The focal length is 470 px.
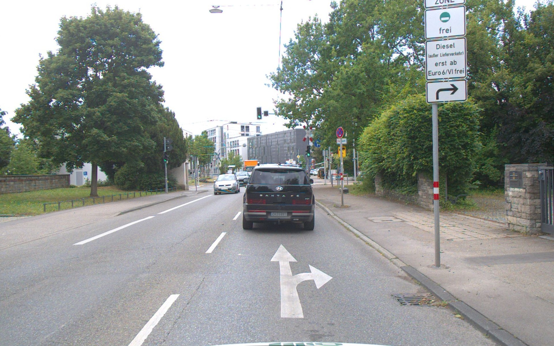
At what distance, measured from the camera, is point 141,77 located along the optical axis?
1125 inches

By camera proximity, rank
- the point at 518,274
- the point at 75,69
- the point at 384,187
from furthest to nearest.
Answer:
the point at 75,69 → the point at 384,187 → the point at 518,274

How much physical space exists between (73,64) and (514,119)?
23.6 metres

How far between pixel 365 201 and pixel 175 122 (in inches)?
1019

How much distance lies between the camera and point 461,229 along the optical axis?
11124 millimetres

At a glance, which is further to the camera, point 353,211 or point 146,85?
point 146,85

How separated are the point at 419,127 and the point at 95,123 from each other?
19.1 meters

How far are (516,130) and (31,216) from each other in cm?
2126

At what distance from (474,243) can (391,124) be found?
30.0ft

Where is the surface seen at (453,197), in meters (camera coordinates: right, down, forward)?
(5.73, 0.88, 15.56)

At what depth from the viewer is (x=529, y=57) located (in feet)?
66.9

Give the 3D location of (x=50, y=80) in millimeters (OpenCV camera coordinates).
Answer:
(-13816, -5117, 27879)

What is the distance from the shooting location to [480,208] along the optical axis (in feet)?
50.7

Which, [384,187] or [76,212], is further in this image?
[384,187]

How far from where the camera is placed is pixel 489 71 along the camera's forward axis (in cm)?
2051

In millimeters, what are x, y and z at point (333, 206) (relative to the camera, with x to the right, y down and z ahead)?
(2028, 1368, 18275)

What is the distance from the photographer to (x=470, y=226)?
11.6m

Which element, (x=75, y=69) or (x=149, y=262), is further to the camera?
(x=75, y=69)

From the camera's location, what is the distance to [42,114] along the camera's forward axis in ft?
89.6

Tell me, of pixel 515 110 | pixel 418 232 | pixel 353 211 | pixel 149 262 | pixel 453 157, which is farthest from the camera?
pixel 515 110

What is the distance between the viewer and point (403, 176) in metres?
17.4

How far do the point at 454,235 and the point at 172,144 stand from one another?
3310 centimetres

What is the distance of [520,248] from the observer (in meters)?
8.30
